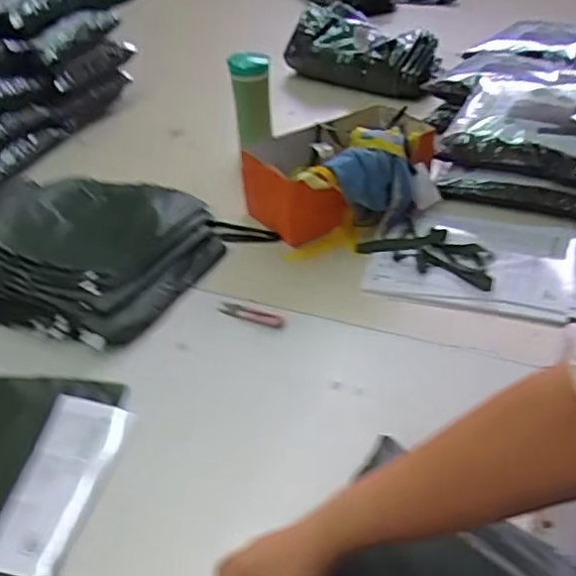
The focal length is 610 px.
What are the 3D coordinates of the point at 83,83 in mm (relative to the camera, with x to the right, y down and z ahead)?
(-432, -432, 1360)

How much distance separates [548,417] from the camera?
1.260 feet

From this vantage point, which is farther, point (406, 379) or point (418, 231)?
point (418, 231)

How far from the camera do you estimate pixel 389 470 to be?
1.383ft

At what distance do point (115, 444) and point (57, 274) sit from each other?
31.9 cm

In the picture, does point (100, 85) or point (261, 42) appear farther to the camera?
point (261, 42)

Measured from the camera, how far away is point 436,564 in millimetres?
488

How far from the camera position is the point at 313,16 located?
1.70 metres

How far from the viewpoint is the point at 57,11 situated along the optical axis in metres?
1.29

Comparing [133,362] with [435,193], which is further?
[435,193]

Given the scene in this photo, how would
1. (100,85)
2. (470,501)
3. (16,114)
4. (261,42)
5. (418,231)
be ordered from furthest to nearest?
(261,42) > (100,85) > (16,114) > (418,231) > (470,501)

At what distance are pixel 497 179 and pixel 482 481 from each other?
2.617ft

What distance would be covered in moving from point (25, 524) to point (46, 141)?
87.2cm

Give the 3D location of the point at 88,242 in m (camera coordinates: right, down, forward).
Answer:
(-0.311, -0.070, 0.982)

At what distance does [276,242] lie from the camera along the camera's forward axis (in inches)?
39.88

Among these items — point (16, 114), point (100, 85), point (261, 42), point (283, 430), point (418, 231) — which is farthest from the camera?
point (261, 42)

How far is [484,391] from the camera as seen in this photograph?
29.71 inches

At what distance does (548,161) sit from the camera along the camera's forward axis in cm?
104.9

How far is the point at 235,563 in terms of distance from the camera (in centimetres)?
46.5

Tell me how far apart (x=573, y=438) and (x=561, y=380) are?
39 mm

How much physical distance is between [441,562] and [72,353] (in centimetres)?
53.6

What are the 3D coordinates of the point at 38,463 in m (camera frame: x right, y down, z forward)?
(-0.267, 0.189, 0.656)

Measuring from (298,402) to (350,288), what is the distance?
0.23 metres
